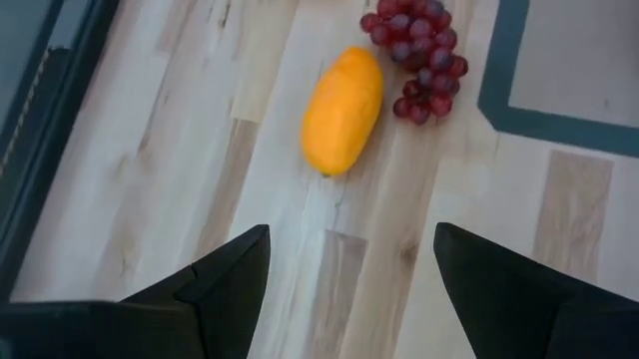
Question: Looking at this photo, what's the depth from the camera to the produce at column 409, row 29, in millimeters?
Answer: 275mm.

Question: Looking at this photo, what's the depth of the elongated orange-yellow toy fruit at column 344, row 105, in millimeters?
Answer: 266mm.

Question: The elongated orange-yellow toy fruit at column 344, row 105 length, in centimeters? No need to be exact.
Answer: 11cm.

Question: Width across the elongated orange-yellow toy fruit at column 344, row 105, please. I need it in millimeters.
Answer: 57mm.

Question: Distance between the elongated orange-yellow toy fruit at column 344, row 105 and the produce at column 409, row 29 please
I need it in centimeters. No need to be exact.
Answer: 9cm.

